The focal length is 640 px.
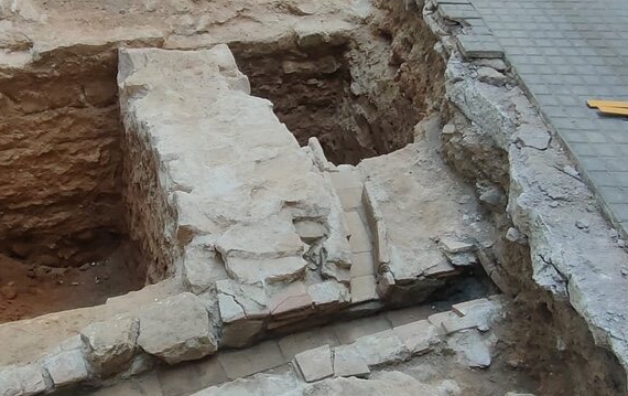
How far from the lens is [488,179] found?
378 centimetres

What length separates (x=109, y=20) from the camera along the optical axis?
5.11 metres

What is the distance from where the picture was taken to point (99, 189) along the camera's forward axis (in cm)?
561

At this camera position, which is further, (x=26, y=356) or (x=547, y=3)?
(x=547, y=3)

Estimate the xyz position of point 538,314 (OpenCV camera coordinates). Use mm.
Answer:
(1042, 553, 3156)

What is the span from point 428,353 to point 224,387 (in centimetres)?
99

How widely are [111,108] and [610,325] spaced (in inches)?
158

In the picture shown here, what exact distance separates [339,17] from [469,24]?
1499 mm

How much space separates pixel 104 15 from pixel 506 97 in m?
3.23

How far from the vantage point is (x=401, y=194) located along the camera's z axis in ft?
13.1

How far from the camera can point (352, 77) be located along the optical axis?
5.83 metres

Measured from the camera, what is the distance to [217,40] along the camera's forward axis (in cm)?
521

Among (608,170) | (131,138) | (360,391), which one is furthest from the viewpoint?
(131,138)

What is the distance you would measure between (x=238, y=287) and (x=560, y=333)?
1472 mm

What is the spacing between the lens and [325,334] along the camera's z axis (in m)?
3.32

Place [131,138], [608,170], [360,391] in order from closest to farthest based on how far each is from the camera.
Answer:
[360,391], [608,170], [131,138]

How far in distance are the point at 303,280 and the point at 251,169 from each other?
2.72ft

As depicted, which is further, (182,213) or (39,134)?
(39,134)

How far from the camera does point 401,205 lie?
3909 mm

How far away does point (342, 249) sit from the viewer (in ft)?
11.2

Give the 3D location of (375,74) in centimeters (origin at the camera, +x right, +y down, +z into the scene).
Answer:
(51, -107, 563)

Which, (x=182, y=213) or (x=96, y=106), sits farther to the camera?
(x=96, y=106)

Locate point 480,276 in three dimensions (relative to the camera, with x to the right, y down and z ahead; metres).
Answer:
(0.90, 0.43, 3.63)
